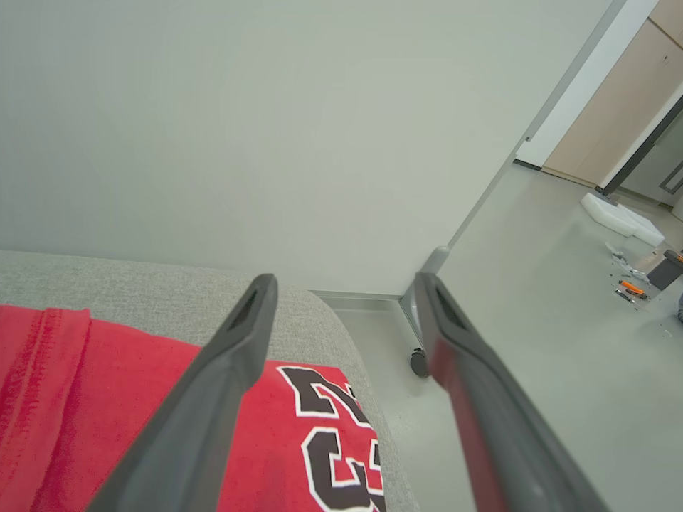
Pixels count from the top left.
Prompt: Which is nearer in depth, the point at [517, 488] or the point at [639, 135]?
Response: The point at [517, 488]

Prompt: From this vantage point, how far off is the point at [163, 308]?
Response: 24.8 cm

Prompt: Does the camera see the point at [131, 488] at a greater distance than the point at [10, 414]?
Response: No

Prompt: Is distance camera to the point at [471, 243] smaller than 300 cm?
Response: Yes

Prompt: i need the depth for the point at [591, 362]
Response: 113.3 cm

